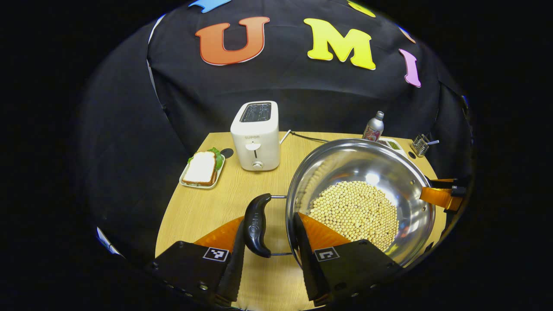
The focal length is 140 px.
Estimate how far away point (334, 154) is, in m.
0.212
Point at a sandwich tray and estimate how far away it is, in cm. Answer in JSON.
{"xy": [189, 185], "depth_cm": 34.6}
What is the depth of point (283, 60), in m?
0.417
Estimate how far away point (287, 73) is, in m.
0.460
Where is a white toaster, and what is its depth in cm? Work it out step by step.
Pixel: (254, 128)
Endpoints: (232, 137), (278, 135)
Apparent span = √((278 - 232)² + (137 - 135)²) = 46 px
True span ≈ 10.9 cm
Distance from the camera = focal length · true span / apparent span = 140 · 10.9 / 46 = 33.2 cm
